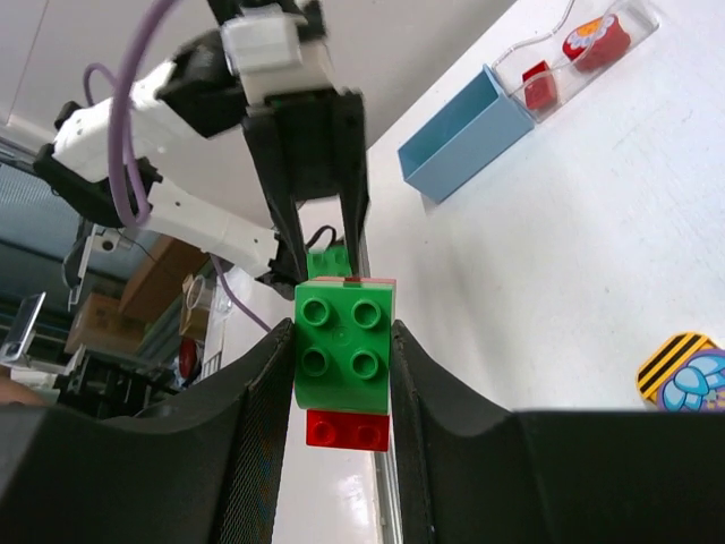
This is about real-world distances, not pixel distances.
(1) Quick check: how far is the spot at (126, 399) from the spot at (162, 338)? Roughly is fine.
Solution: 1.9 meters
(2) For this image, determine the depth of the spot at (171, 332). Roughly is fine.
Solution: 3.8 meters
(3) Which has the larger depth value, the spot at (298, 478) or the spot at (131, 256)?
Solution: the spot at (131, 256)
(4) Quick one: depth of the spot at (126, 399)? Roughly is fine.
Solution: 2.2 meters
